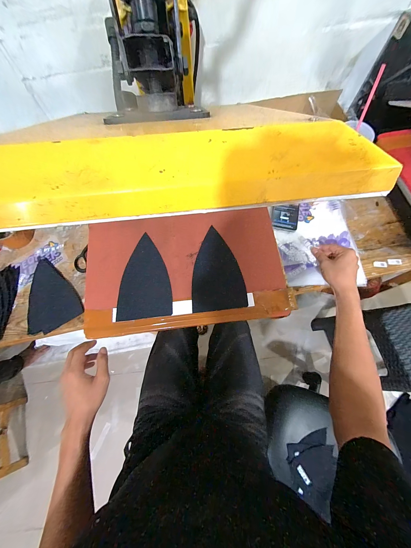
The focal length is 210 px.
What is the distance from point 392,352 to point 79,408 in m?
1.009

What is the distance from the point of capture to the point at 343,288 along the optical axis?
436mm

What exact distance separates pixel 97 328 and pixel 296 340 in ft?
3.720

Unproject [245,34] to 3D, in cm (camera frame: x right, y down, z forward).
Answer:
(9.4, -55.8, 49.0)

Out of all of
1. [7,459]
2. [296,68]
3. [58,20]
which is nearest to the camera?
[58,20]

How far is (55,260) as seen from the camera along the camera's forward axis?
583 mm

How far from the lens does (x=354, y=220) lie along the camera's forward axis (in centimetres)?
59.8

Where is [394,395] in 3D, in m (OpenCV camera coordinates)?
(0.950, 0.611, 1.055)

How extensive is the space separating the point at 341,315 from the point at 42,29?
826 mm

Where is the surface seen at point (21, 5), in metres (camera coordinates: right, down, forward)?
(-0.334, -0.487, 0.382)

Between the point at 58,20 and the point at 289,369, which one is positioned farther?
the point at 289,369

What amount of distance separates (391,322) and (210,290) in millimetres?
818

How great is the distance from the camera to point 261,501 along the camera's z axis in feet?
1.531

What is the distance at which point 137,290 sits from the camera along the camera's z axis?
0.407 meters

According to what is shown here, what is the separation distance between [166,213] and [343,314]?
0.428m

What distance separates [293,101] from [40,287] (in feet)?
3.017

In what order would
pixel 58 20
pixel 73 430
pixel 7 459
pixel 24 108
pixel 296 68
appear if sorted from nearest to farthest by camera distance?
pixel 73 430 < pixel 58 20 < pixel 24 108 < pixel 296 68 < pixel 7 459

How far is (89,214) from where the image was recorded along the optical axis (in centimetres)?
15.8

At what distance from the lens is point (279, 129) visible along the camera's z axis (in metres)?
0.167

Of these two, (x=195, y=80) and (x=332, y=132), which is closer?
(x=332, y=132)

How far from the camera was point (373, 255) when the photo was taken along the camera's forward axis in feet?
1.833

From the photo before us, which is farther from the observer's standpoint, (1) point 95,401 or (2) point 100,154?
(1) point 95,401

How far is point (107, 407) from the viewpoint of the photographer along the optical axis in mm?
1164
